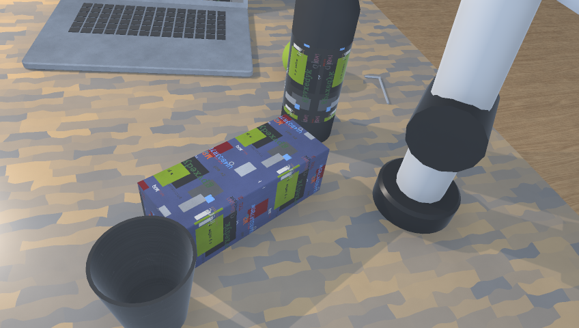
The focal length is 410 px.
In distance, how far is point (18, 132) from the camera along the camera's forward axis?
0.53 metres

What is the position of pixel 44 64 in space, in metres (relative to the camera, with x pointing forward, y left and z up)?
(0.626, 0.373, 0.151)

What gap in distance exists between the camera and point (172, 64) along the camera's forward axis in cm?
66.3

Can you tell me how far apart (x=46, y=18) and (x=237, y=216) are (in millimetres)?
591

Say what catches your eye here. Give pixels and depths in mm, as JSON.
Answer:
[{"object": "box", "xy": [237, 184], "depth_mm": 417}, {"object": "cup", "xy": [144, 271], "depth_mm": 386}, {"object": "laptop", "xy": [145, 37], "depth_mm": 711}]

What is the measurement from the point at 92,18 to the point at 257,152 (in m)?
0.49

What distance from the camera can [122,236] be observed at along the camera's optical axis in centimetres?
34.8

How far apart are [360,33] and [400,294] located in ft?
1.89

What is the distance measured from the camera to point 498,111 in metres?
2.04

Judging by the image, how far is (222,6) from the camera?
32.67 inches

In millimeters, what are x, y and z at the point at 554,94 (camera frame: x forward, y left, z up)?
(2225, -1433, 374)

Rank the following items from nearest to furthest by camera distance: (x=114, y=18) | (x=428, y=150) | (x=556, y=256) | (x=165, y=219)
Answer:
(x=165, y=219)
(x=428, y=150)
(x=556, y=256)
(x=114, y=18)

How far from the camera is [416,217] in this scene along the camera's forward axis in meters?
0.47

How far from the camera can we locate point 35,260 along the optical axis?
411 mm

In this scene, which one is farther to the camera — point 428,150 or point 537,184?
point 537,184

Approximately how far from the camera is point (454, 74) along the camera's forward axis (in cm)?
37.5

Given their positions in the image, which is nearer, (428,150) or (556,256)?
(428,150)

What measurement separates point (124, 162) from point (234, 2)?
461 millimetres
